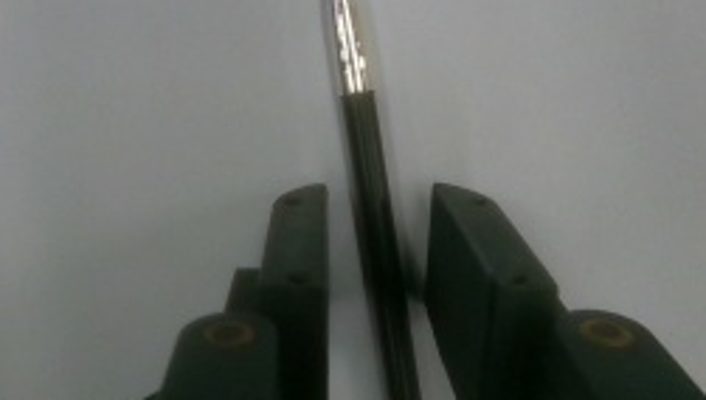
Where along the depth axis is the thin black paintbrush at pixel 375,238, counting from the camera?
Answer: ~11.0 centimeters
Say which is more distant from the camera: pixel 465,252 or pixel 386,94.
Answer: Pixel 386,94
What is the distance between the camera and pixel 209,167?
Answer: ~11.1 centimeters
